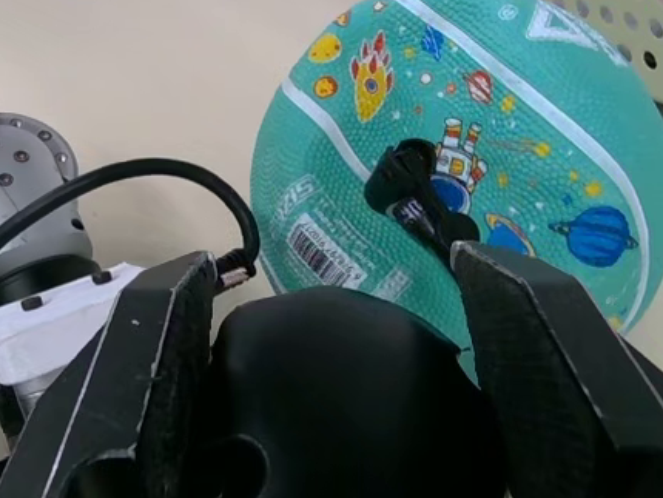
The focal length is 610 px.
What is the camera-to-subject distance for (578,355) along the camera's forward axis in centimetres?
6.6

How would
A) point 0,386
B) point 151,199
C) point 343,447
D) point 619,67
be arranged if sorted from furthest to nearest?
point 151,199
point 619,67
point 0,386
point 343,447

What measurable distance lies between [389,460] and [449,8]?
0.652 feet

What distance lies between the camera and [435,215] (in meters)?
0.21

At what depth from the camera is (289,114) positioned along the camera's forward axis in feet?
0.83

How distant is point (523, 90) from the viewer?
217mm

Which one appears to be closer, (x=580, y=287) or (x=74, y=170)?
(x=580, y=287)

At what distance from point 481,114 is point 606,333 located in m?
0.17

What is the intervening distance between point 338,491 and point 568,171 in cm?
16.7

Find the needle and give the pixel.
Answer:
[403, 178]

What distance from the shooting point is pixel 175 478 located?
68 millimetres

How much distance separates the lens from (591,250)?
0.675 ft

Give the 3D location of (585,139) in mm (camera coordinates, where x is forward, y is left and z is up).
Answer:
(207, -84, 37)

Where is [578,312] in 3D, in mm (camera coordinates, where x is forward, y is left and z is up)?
(72, -28, -7)

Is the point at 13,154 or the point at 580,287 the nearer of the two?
the point at 580,287

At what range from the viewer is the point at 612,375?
65 millimetres

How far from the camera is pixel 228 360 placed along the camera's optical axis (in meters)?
0.08

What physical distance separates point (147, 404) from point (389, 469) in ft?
0.10
